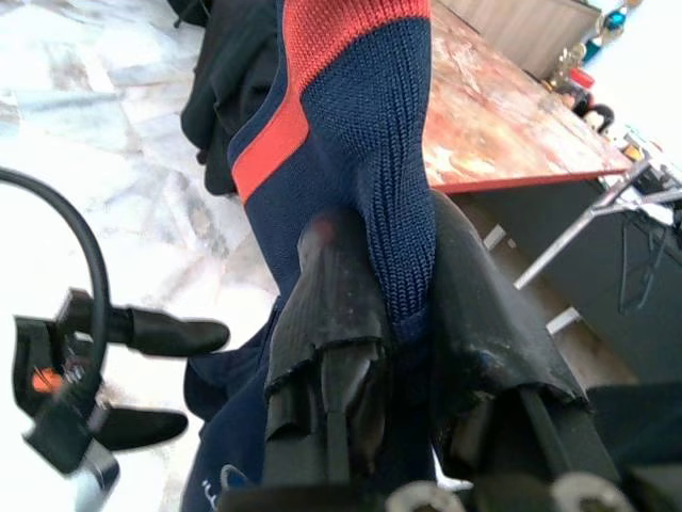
Is the spot at (417,20) less than 4 cm away from where the picture was taken? -> No.
distance camera the spot at (392,241)
Report lengths in centimeters. -> 6.3 cm.
Determine whether the spot at (195,216) or the spot at (454,264) is closer to the camera. -> The spot at (454,264).
Distance between the spot at (575,16) and the spot at (417,20) please
Report lengths in centimeters. -> 165.8 cm.
Looking at this photo, what's the depth of the spot at (52,69) in centimeters? -> 133.3 cm.
So how far is the spot at (392,241) from the spot at (52,69) in centimeters? -> 165.8 cm.
Could you estimate how far the spot at (412,383) is from the camera in centimeters? -> 6.3 cm.
